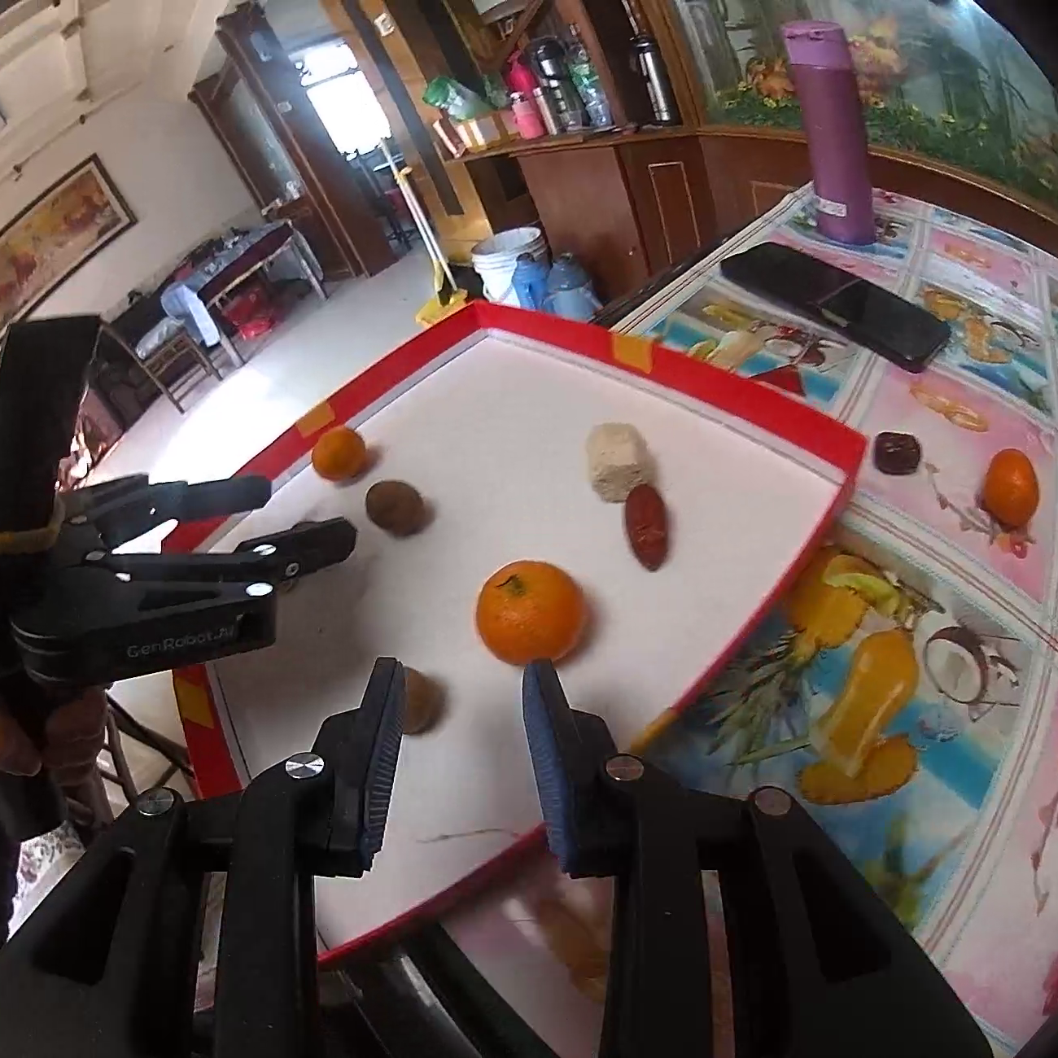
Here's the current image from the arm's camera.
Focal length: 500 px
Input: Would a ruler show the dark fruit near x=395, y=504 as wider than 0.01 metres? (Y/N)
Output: Y.
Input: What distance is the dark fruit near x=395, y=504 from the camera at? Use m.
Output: 0.214 metres.
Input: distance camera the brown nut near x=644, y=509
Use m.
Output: 0.170 metres.
